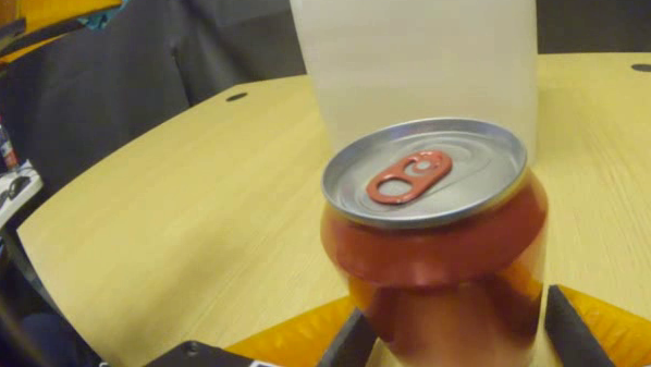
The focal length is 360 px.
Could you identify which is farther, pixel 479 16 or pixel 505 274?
pixel 479 16

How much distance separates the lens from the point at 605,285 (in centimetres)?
13.2

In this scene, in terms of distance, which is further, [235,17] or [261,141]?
[235,17]

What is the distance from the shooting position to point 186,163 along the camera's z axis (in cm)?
50.0

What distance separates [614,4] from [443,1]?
1.737ft

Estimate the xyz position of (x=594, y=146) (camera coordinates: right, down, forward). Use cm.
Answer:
(23.8, -3.4, 24.1)

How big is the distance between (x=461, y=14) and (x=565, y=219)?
179mm

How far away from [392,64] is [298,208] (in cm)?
15.5

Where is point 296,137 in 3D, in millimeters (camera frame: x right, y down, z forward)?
(-39, -65, 454)

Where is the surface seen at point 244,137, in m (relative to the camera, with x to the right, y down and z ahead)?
(-0.127, -0.073, 0.520)

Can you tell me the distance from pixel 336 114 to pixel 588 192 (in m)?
0.218

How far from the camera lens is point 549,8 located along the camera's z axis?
474 mm

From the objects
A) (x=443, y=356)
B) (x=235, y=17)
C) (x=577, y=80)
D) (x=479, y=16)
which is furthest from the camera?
(x=235, y=17)

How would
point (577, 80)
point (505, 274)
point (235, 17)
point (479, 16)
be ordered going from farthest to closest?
point (235, 17) > point (577, 80) > point (479, 16) > point (505, 274)

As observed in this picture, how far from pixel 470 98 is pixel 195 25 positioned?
104.2 centimetres

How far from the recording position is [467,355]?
0.320 feet

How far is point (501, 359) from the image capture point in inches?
3.97

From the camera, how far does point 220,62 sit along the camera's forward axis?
1.008m

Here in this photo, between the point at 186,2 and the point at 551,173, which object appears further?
the point at 186,2

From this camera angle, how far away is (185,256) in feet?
0.949

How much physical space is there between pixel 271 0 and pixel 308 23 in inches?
26.98

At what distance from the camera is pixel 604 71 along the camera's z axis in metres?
0.387

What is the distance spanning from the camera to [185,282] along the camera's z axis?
0.257m
